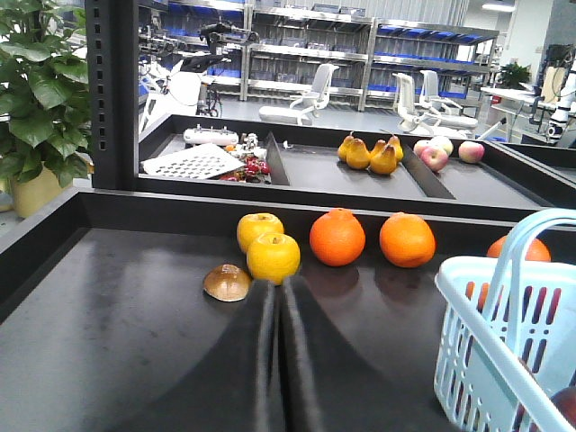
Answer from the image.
Comparing pixel (443, 388) with pixel (15, 125), the nearer to the camera is pixel (443, 388).
Of pixel (380, 208) and pixel (467, 382), nearest the camera position is pixel (467, 382).
In camera coordinates, pixel (143, 346) has a depth of 20.0 in.
Between pixel (526, 307) and pixel (143, 346), the distance is 16.7 in.
Pixel (476, 141) sits 62.3 in from the camera.
In this image, the depth of pixel (526, 307) is roughly 19.4 in.
